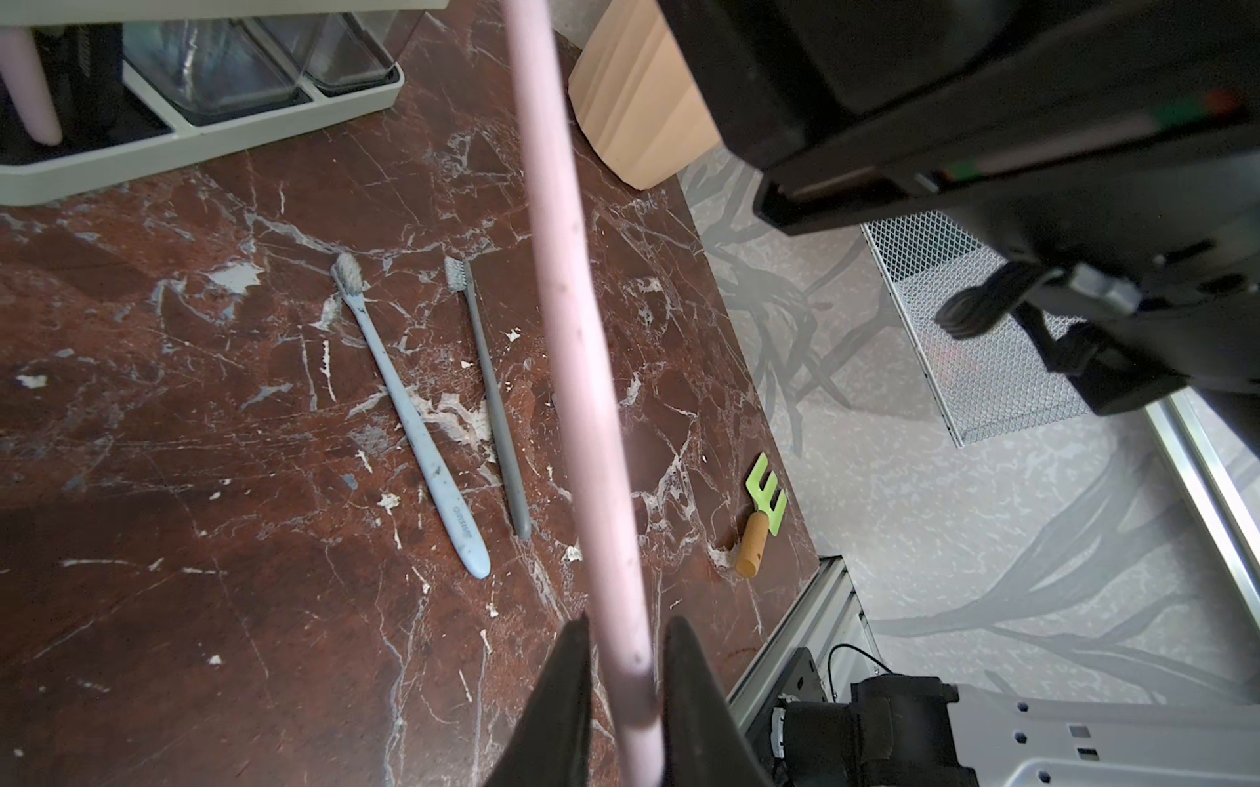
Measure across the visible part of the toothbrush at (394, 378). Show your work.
Actual size ≈ 18.3 cm
Edge pixels: (339, 254), (483, 578)
Apparent size = sqrt((483 - 339)^2 + (578 - 254)^2) = 355 px
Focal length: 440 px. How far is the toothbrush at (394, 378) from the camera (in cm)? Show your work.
Depth = focal length * actual size / apparent size = 440 * 18.3 / 355 = 22.7 cm
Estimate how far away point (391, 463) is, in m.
0.24
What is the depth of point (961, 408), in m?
0.48
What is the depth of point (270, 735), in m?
0.17
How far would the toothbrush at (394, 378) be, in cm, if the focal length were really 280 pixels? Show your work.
Depth = focal length * actual size / apparent size = 280 * 18.3 / 355 = 14.4 cm
